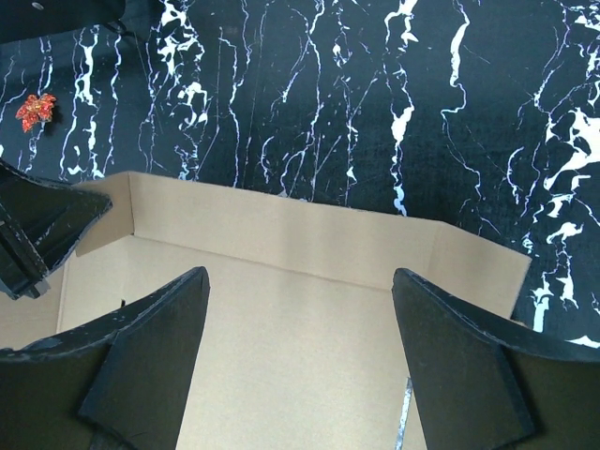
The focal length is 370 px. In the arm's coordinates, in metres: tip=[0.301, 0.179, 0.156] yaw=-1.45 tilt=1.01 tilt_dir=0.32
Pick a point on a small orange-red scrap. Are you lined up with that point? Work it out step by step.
Small orange-red scrap: pixel (36, 110)
Going straight down, the gripper lands at: (355, 273)
Gap right in the image ≈ -0.329 m
Gap up in the image ≈ 0.170 m
Image right, in the arm's axes = (cos(yaw), sin(yaw)) = (cos(-1.45), sin(-1.45)) = (0.121, -0.993)
Image up, in the arm's axes = (-sin(yaw), cos(yaw)) = (0.993, 0.121)
Move = gap right × image right + gap up × image up = -0.329 × (0.121, -0.993) + 0.170 × (0.993, 0.121) = (0.129, 0.347) m
Goal = tip + move = (0.301, 0.179) + (0.129, 0.347) = (0.430, 0.526) m
Distance to move = √(0.129² + 0.347²) = 0.370 m
Lined up (within 0.02 m)? 0.370 ≥ 0.02, so no
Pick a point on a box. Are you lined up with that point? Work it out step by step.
Box: pixel (301, 365)
Going straight down, the gripper lands at: (355, 273)
Gap right in the image ≈ -0.046 m
Gap up in the image ≈ -0.072 m
Image right, in the arm's axes = (cos(yaw), sin(yaw)) = (cos(-1.45), sin(-1.45)) = (0.121, -0.993)
Image up, in the arm's axes = (-sin(yaw), cos(yaw)) = (0.993, 0.121)
Move = gap right × image right + gap up × image up = -0.046 × (0.121, -0.993) + (-0.072) × (0.993, 0.121) = (-0.077, 0.037) m
Goal = tip + move = (0.301, 0.179) + (-0.077, 0.037) = (0.224, 0.216) m
Distance to move = √((-0.077)² + 0.037²) = 0.085 m
Lined up (within 0.02 m)? 0.085 ≥ 0.02, so no
